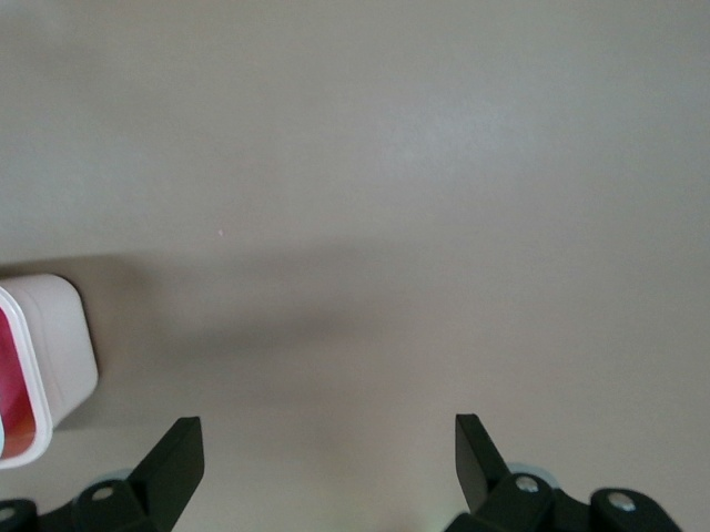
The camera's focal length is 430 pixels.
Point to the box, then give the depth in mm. <46, 354>, 521 millimetres
